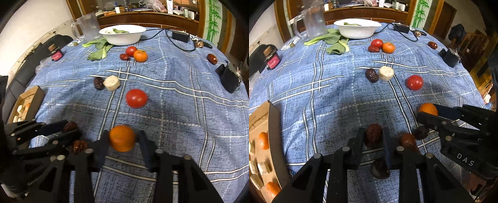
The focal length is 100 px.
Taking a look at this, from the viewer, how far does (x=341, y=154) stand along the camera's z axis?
6.9cm

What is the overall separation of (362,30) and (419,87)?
21.5 cm

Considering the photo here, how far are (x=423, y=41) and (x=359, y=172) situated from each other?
0.488 meters

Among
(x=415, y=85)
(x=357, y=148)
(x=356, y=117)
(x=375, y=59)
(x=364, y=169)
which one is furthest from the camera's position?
(x=375, y=59)

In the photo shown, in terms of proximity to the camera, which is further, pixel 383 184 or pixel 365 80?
pixel 365 80

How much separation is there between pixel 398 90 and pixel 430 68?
0.138 meters

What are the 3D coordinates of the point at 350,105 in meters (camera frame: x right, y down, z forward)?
(-0.034, 0.000, 0.143)

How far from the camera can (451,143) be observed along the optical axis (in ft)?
0.182

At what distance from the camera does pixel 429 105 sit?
0.420 ft

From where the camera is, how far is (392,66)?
19.1cm

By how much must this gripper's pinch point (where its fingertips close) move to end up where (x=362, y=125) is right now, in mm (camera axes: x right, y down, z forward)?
(-14, -7, 1)

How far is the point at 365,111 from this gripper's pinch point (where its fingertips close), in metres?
0.030

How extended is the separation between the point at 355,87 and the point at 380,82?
0.155 ft

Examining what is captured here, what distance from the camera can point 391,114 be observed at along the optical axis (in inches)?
5.65

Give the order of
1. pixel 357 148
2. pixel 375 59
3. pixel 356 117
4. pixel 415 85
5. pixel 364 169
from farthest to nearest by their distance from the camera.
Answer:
1. pixel 375 59
2. pixel 415 85
3. pixel 356 117
4. pixel 364 169
5. pixel 357 148

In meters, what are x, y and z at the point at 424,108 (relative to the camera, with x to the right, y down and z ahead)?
(0.076, 0.006, 0.127)

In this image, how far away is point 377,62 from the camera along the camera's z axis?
187mm

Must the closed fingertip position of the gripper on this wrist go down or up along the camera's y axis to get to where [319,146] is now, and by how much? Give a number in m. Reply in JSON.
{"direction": "down", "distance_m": 0.022}

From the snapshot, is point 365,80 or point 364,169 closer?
point 364,169

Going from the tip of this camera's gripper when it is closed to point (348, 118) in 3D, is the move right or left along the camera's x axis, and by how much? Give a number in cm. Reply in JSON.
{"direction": "left", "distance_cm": 3.5}

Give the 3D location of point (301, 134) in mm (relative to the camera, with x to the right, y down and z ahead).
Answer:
(-111, 45, 112)

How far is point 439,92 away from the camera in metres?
0.170

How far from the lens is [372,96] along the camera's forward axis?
153 mm

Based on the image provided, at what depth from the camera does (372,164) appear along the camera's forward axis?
100 mm

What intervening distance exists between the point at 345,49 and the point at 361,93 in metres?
0.145

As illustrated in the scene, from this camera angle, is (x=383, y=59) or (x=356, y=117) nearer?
(x=356, y=117)

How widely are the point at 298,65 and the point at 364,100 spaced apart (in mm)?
218
